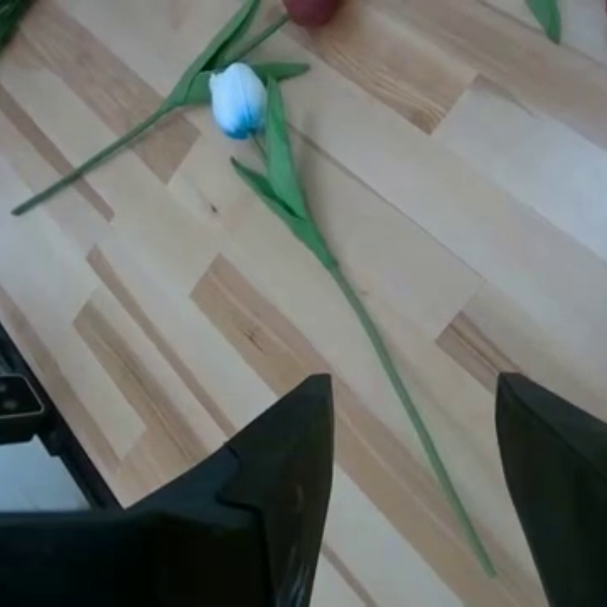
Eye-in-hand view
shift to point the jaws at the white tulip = Left: 9 centimetres and up: 6 centimetres.
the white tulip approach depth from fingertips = 27 centimetres.
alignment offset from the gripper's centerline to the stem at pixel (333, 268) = Left: 3 centimetres and down: 4 centimetres.
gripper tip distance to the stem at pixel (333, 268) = 22 centimetres.
